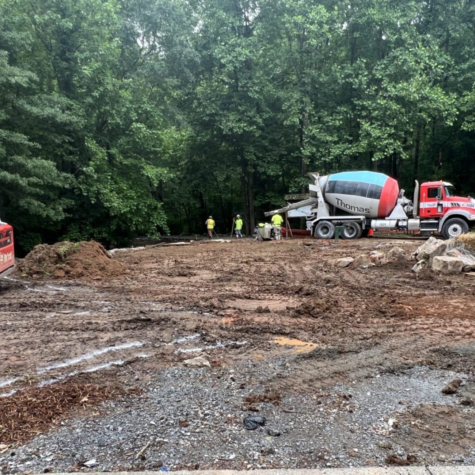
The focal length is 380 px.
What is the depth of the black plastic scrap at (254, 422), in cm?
334.2
